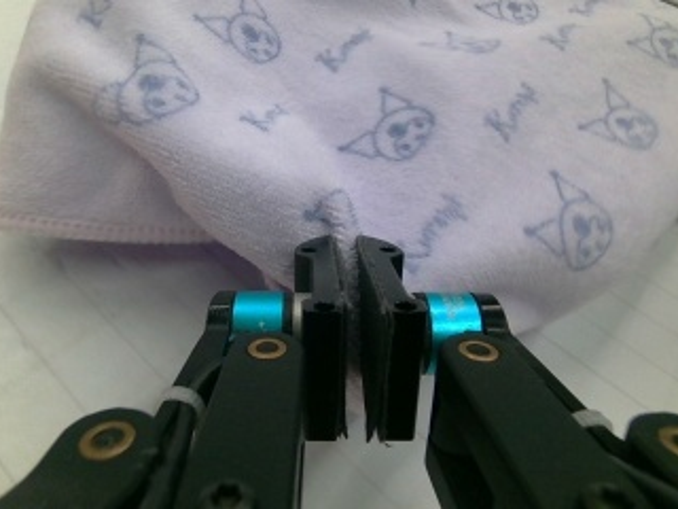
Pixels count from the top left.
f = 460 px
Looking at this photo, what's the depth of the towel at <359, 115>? 15.5 cm.
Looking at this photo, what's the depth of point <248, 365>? 6.6 cm.
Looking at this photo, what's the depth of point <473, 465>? 7.2 cm.
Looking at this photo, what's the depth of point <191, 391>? 6.6 cm.
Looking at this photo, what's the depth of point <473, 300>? 8.7 cm.
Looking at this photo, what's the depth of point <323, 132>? 14.6 cm.
